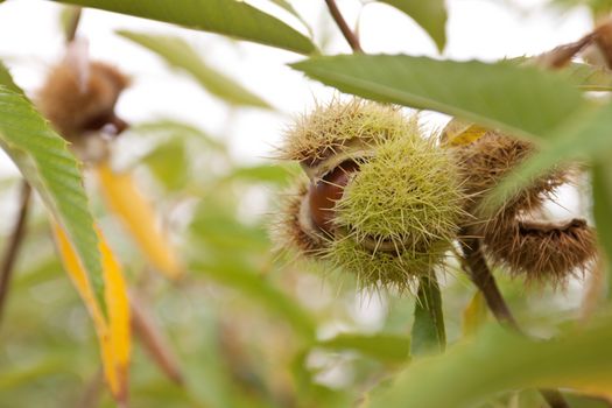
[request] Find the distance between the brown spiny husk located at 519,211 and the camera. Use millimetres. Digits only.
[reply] 462
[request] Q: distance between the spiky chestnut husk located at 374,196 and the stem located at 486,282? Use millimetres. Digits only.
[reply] 54
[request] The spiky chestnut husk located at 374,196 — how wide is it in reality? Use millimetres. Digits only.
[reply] 71
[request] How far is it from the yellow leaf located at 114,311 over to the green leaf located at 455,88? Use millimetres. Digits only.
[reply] 226
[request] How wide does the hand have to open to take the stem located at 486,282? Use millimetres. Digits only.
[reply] 7
